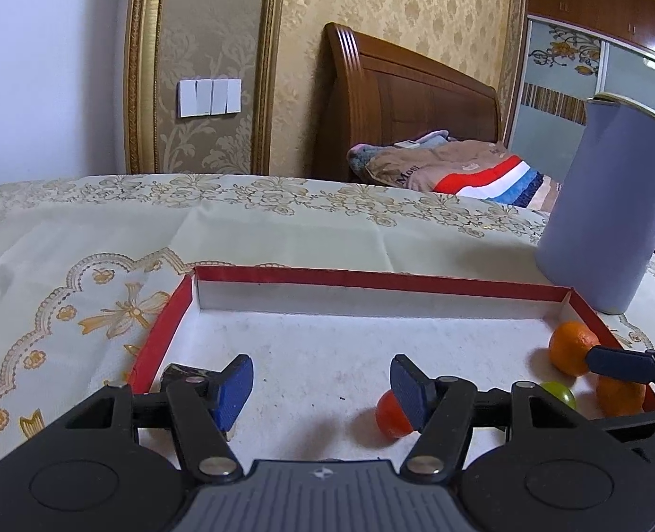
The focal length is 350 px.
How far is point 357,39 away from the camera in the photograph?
3.346 feet

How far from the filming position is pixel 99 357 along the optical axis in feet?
0.62

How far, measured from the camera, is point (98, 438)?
0.06m

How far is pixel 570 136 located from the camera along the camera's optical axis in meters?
2.68

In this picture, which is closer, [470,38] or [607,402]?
[607,402]

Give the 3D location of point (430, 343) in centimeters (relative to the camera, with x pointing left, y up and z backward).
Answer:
(-7.2, -5.4, -23.8)

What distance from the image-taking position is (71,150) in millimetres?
626

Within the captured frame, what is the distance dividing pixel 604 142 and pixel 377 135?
966 millimetres

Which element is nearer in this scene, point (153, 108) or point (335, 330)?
point (335, 330)

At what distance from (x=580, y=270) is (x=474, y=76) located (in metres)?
2.13

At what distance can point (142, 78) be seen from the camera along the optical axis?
0.60 metres

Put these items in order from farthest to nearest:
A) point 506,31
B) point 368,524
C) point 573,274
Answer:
point 506,31 > point 573,274 > point 368,524

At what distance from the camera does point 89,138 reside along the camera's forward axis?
653 mm

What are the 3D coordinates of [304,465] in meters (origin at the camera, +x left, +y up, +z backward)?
(0.004, -0.038, -0.060)

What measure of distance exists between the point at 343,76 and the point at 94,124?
2.415 ft

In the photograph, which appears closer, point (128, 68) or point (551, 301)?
point (551, 301)

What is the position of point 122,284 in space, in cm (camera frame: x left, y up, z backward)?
(16.8, -1.4, -25.6)

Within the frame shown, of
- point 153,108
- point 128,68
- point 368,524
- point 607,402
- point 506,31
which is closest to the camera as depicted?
point 368,524

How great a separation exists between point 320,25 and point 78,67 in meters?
0.74

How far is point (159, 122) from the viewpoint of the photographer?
0.70 meters

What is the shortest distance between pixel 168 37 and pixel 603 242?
86.3 centimetres

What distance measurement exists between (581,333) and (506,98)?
2973 millimetres

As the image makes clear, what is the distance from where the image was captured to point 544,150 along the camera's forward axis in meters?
2.92
